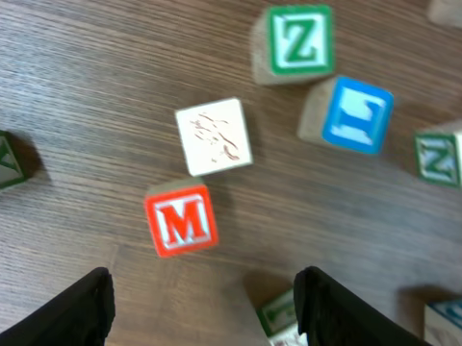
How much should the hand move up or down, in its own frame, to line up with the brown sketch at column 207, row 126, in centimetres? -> up: 2.9
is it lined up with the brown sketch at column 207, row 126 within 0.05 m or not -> yes
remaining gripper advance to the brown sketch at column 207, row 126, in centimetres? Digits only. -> 6.8
